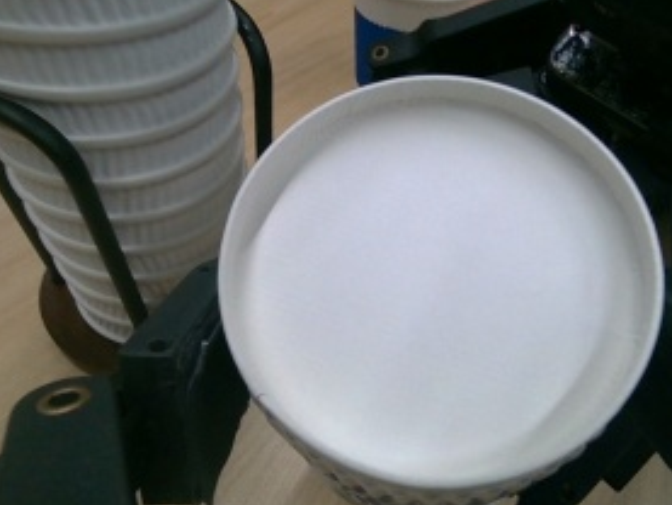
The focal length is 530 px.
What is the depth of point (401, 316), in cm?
7.1
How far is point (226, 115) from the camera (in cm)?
17.0
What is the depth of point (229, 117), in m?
0.17
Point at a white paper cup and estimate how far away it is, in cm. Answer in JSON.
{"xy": [440, 270], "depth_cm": 7.2}
